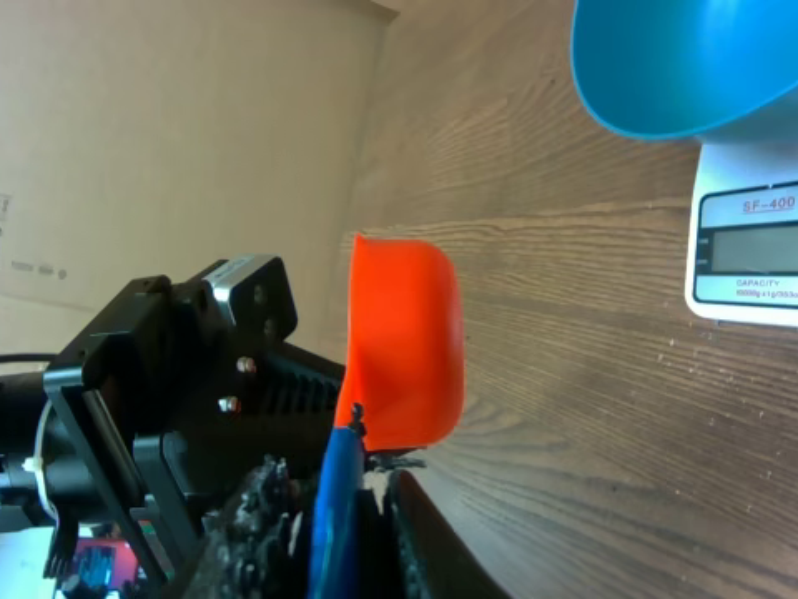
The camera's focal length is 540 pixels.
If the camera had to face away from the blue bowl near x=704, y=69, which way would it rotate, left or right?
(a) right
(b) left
b
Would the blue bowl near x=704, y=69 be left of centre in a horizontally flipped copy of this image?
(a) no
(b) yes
b
